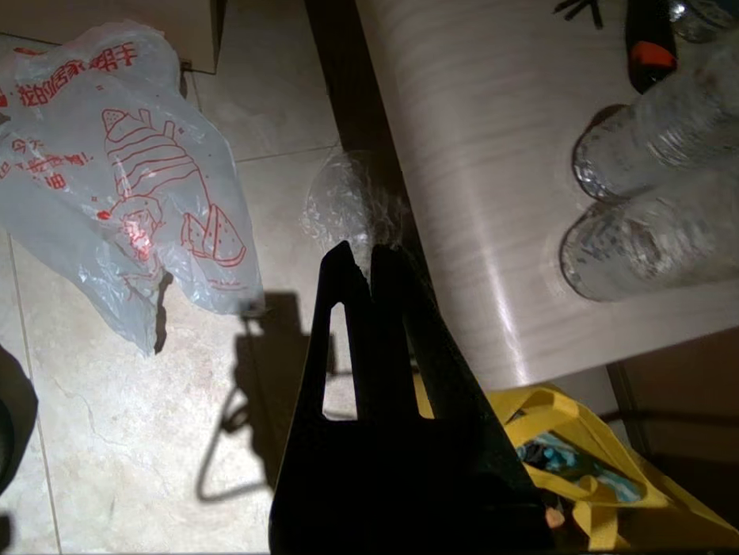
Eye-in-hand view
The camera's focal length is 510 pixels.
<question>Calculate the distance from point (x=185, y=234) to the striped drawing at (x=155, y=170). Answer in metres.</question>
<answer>0.093</answer>
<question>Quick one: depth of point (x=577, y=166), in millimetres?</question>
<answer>464</answer>
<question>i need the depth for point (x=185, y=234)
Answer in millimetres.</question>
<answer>658</answer>
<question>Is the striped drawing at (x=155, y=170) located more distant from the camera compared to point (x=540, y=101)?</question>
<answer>Yep.</answer>
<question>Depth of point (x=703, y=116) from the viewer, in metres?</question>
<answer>0.344</answer>
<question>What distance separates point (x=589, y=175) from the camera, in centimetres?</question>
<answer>45.1</answer>
